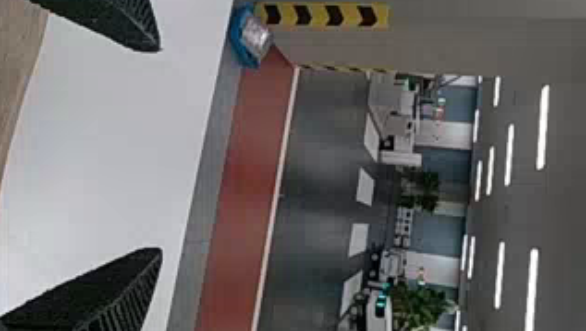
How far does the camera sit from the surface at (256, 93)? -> ~263.4 centimeters
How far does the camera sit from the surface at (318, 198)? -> ~445.3 centimeters
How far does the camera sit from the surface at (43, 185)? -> ~33.9 centimeters
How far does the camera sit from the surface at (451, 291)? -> ~1449.4 centimeters
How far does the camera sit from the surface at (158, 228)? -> ~48.1 centimeters
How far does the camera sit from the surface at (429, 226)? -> ~1498.5 centimeters
